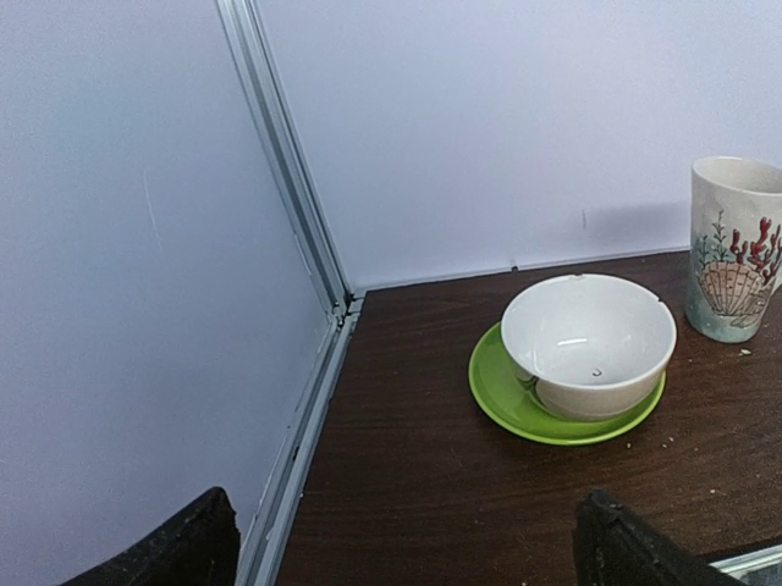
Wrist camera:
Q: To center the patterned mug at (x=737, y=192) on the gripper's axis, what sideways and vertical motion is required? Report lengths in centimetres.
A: 22.6 right; 7.1 up
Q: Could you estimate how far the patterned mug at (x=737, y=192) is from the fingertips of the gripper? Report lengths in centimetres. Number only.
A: 28.6
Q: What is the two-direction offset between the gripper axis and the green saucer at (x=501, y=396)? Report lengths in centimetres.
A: 7.0 right; 9.1 down
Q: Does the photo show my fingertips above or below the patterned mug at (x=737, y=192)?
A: below
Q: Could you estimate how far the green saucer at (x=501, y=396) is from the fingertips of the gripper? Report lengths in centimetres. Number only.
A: 20.6
